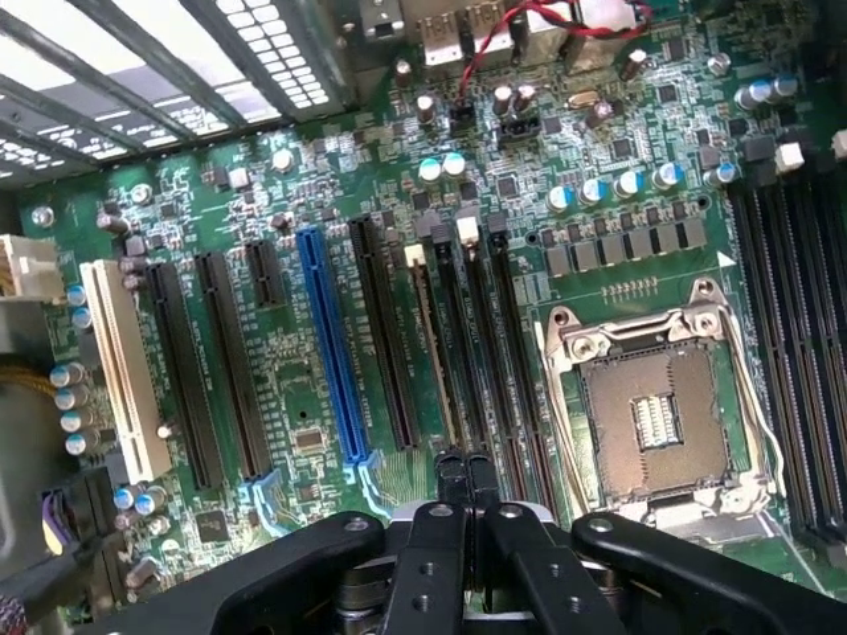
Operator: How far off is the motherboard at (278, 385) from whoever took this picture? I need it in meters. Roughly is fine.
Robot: 0.21 meters
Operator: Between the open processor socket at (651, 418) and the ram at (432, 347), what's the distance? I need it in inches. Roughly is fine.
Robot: 4 inches
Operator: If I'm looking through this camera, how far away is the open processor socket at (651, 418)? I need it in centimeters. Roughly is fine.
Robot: 20 centimeters
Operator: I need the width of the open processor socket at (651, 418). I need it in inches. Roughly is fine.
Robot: 3 inches
